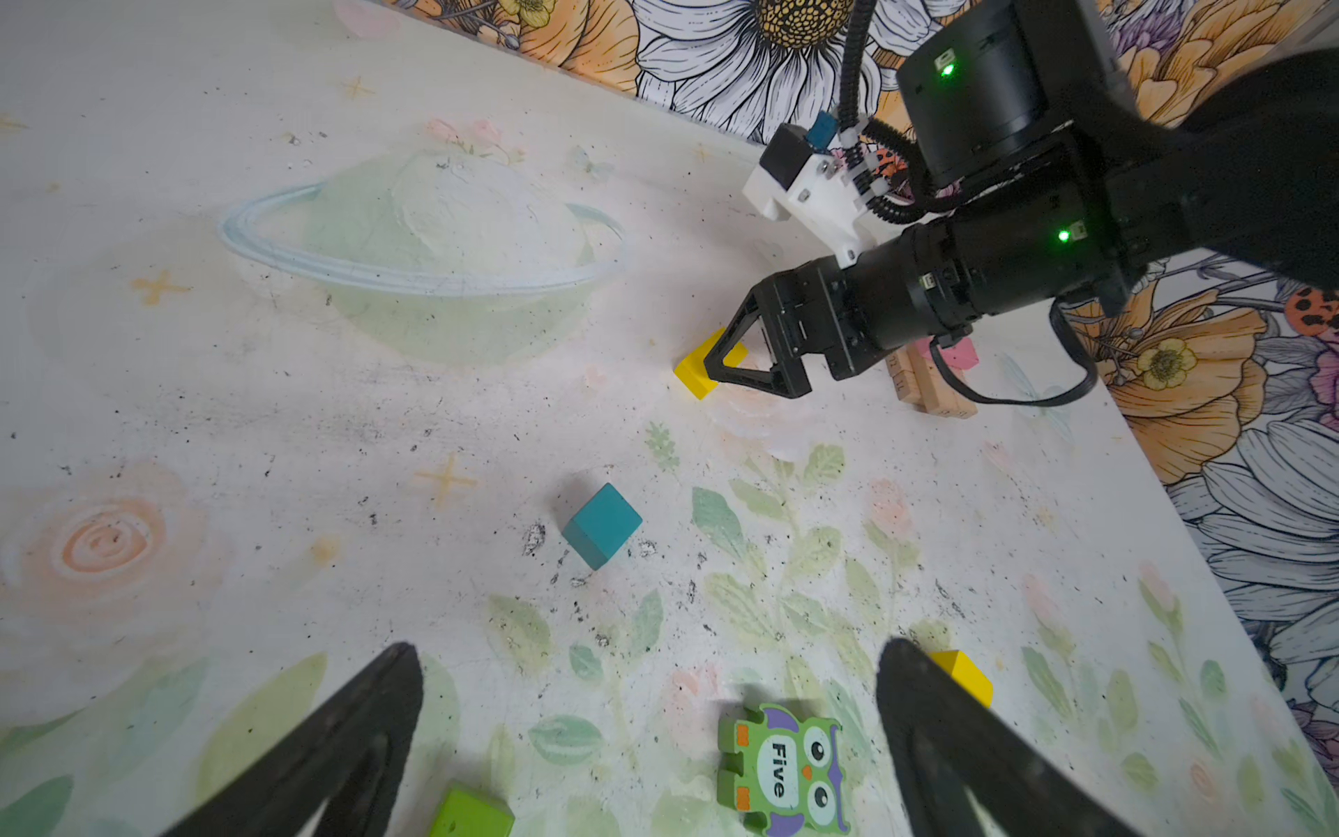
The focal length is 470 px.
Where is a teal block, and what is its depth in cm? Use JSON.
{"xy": [602, 525], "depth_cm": 26.0}
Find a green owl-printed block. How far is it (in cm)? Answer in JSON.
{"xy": [783, 771], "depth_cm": 24.8}
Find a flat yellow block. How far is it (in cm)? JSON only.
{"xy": [692, 374], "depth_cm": 35.4}
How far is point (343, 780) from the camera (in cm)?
7.2
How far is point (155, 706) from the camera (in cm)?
19.0
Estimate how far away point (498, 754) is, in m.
0.223
